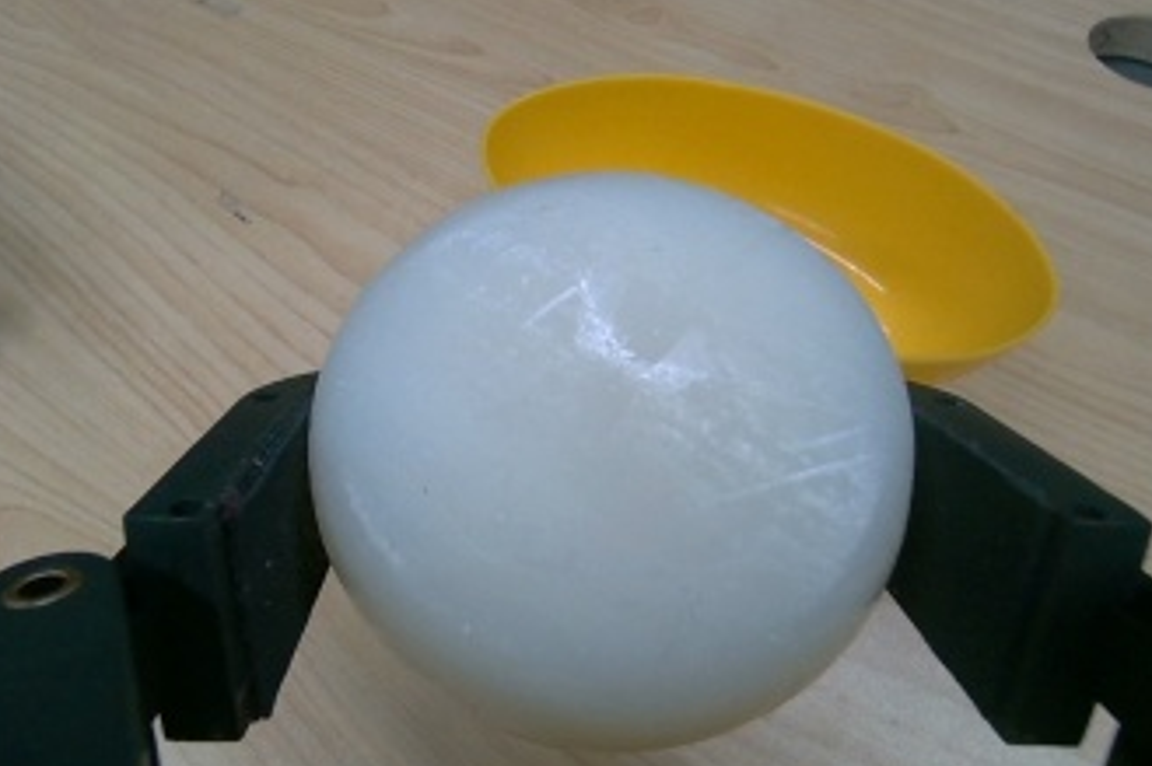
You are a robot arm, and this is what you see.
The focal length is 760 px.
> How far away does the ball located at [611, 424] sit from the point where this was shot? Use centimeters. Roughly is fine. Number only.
7
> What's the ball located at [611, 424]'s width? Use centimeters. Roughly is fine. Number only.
6
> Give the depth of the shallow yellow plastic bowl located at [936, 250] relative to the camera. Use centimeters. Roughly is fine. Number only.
18
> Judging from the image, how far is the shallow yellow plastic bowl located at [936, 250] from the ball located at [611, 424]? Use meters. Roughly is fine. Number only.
0.14
